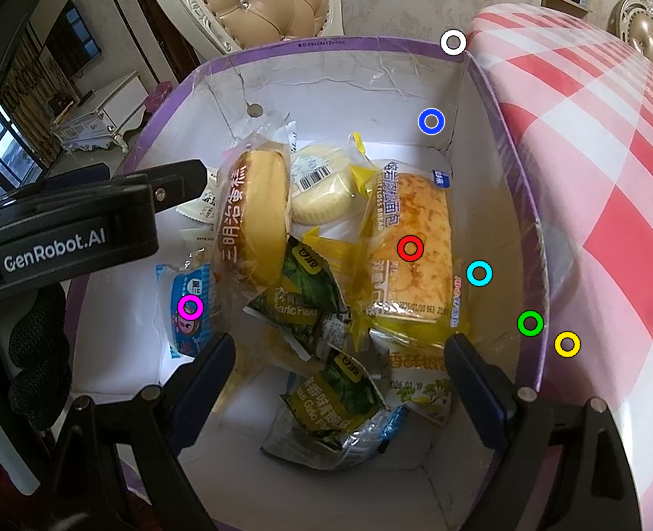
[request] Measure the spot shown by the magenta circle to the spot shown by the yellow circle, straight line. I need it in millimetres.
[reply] 203 mm
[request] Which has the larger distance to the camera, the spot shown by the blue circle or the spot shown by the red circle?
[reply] The spot shown by the blue circle
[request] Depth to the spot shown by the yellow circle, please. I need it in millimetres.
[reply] 68 mm
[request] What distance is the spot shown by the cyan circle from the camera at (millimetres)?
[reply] 136 mm
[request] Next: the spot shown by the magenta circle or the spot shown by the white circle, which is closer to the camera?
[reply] The spot shown by the magenta circle
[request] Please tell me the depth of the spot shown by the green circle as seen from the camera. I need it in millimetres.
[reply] 82 mm
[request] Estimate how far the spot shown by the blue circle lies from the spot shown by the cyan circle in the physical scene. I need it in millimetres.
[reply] 143 mm
